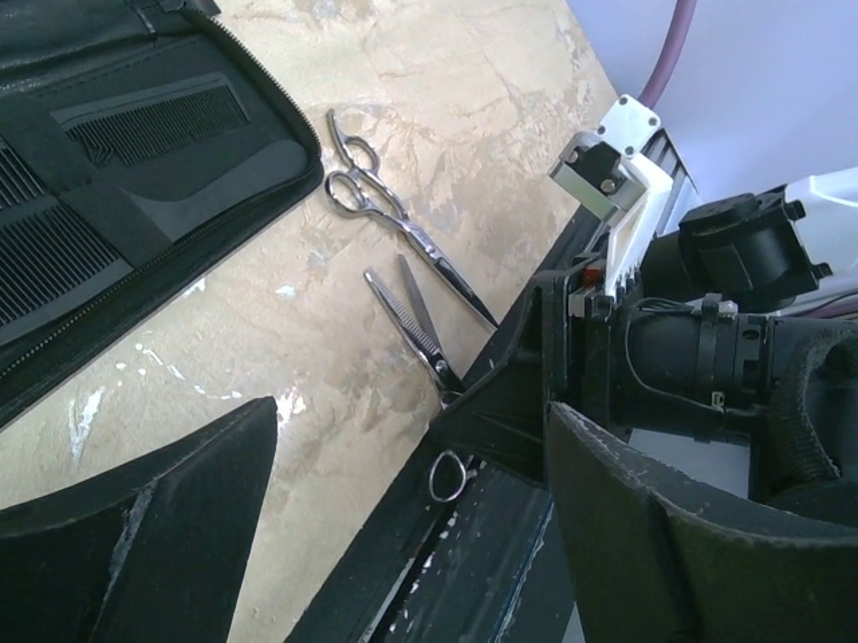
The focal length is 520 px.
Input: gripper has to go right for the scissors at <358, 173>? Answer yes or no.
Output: No
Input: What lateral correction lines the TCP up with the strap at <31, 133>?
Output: The left-right offset of the strap at <31, 133> with respect to the end effector is 14cm to the left.
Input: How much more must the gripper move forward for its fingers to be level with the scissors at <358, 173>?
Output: Along where the gripper points, the separation between its tips and the scissors at <358, 173> is 19cm.
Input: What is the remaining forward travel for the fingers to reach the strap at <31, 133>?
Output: Depth-wise, along the approach, the strap at <31, 133> lies in front of the fingers by 10cm.
